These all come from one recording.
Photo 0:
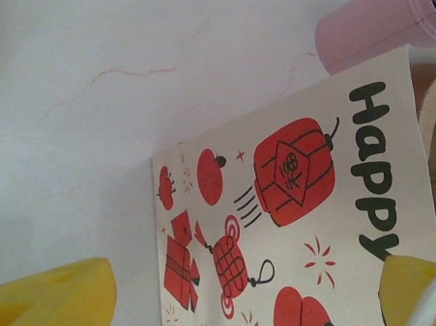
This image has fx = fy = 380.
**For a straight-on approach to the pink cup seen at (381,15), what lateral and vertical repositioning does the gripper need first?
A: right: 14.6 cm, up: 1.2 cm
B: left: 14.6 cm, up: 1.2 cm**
A: right: 14.6 cm, up: 1.2 cm

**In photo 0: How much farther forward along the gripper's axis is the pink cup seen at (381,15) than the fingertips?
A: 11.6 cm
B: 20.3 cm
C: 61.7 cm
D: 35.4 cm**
D: 35.4 cm

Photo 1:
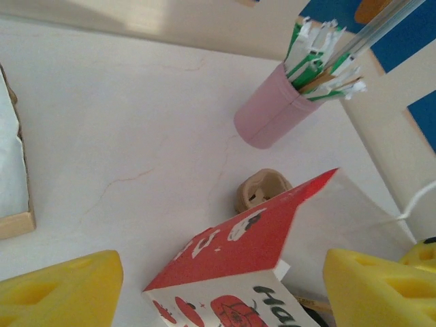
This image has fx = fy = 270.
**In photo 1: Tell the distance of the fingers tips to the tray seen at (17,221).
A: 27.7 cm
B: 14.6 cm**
A: 27.7 cm

